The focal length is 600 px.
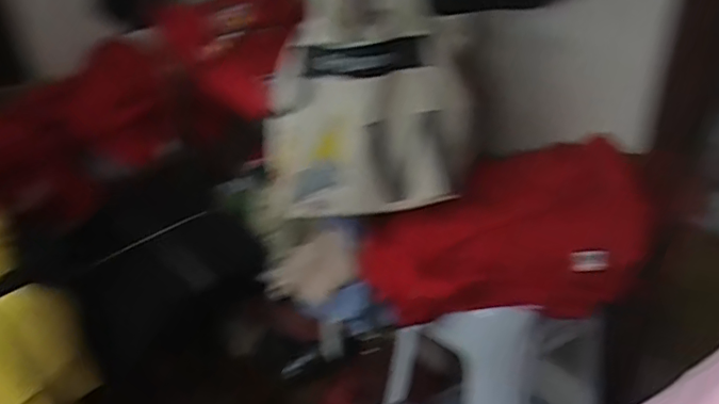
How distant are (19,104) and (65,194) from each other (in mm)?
258

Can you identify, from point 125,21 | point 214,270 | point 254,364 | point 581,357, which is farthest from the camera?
point 254,364

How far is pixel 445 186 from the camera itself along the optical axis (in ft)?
3.23

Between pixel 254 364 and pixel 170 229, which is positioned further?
pixel 254 364

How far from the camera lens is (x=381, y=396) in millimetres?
1566

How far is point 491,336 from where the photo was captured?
1.09m

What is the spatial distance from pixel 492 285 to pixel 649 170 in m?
0.36

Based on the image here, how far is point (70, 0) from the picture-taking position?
1.53m

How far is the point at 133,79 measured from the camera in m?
1.62

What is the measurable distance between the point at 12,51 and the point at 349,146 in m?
1.23

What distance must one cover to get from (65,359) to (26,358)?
9.9 cm

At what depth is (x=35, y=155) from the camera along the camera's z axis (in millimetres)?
1563

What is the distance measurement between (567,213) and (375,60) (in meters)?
0.43

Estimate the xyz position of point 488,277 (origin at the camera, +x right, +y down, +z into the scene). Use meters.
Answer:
(0.220, 0.129, 1.022)

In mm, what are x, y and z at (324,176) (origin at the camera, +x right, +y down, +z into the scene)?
(-58, -42, 989)

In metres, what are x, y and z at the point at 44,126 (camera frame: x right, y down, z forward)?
(-0.823, -0.197, 1.549)

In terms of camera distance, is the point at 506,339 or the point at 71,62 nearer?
the point at 506,339

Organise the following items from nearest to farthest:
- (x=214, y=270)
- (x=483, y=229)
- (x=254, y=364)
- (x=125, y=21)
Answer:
1. (x=483, y=229)
2. (x=125, y=21)
3. (x=214, y=270)
4. (x=254, y=364)

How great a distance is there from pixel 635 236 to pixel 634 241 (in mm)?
10

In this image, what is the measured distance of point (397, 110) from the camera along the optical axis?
3.141ft

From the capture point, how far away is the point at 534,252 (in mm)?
1006

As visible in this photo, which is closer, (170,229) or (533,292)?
(533,292)

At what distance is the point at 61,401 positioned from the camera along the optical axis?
1.08 metres
